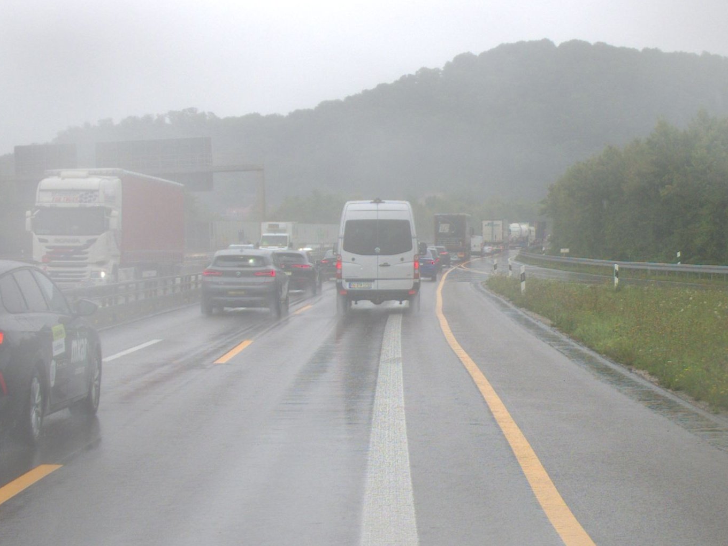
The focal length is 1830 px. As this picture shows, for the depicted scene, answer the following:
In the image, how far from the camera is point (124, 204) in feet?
190

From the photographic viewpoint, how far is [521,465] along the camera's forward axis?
13399 mm

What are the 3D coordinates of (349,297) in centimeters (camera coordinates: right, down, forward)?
(-33, 54, 4161)

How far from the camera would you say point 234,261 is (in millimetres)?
40532

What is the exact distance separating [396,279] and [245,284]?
11.7 ft

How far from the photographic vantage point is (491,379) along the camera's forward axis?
21708mm

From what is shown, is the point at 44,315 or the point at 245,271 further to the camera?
the point at 245,271

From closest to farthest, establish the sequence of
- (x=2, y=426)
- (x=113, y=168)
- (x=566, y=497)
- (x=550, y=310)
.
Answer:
1. (x=566, y=497)
2. (x=2, y=426)
3. (x=550, y=310)
4. (x=113, y=168)

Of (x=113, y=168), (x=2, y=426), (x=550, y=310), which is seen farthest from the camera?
(x=113, y=168)

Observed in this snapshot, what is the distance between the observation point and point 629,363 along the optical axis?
2630 cm

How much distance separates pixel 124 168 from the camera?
60.5m

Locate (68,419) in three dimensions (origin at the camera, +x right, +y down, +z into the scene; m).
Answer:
(-2.47, 1.22, 15.37)

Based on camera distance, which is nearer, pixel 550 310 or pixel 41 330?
pixel 41 330

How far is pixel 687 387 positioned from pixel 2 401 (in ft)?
34.7

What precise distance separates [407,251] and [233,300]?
13.6ft

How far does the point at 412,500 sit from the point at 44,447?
304cm

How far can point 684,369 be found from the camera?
2235 cm

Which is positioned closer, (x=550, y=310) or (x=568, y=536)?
(x=568, y=536)

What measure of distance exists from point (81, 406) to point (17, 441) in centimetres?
50

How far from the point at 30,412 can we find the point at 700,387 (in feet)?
31.2

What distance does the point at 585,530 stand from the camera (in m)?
10.1

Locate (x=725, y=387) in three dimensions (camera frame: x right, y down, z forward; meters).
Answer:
(3.87, 1.22, 19.63)

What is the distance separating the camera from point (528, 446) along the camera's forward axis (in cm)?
1467
